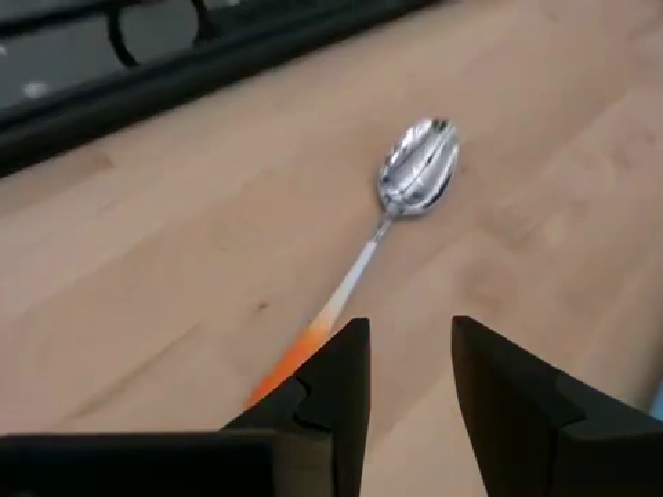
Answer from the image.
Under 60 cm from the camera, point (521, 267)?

yes

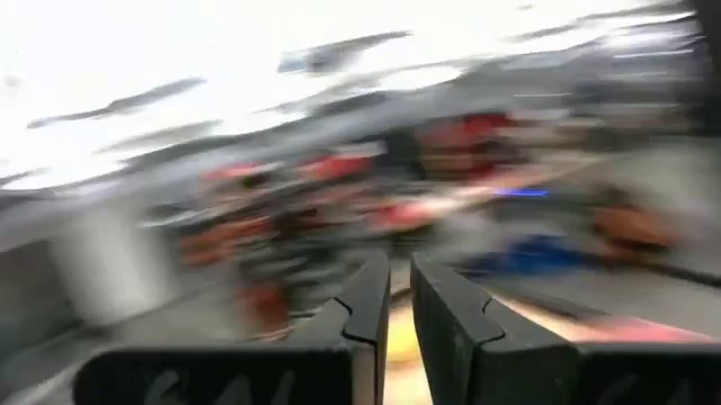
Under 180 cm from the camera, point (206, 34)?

no

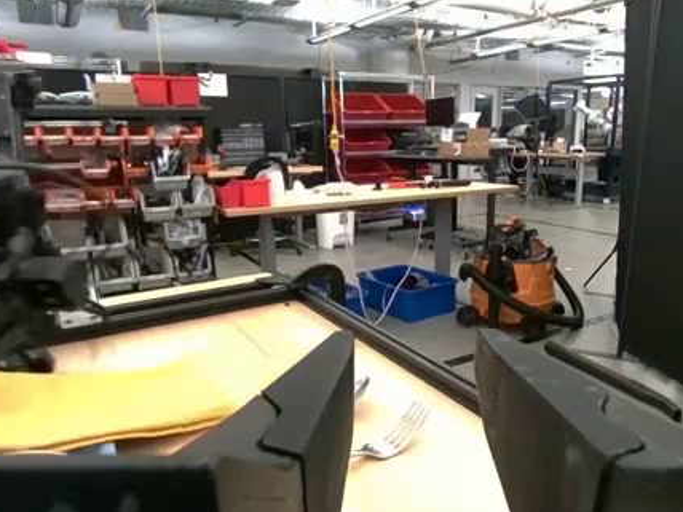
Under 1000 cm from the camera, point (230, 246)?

yes

